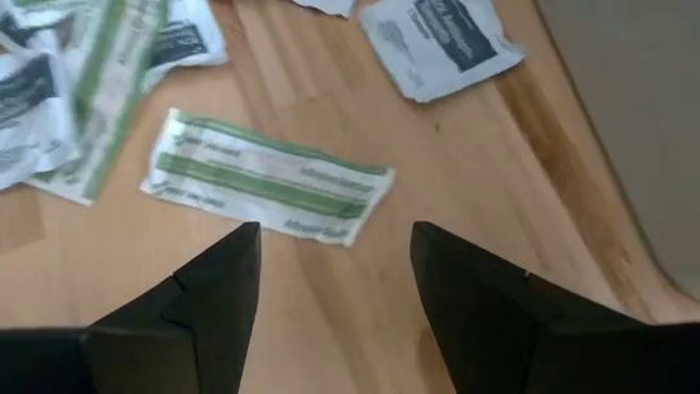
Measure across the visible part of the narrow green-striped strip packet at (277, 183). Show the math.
Actual size ≈ 8.4 cm
Endpoints: (153, 150), (373, 210)
Size in pixels = √((373 − 153)² + (210 − 150)²) = 228 px
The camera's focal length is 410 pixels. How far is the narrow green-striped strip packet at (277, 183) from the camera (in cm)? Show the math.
Depth = focal length × actual size ÷ size in pixels = 410 × 8.4 ÷ 228 = 15.1 cm
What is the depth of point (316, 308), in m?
0.138
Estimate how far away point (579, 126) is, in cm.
16.0
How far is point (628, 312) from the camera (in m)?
0.139
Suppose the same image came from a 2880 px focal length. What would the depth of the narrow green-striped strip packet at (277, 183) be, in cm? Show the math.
Depth = focal length × actual size ÷ size in pixels = 2880 × 8.4 ÷ 228 = 106.1 cm
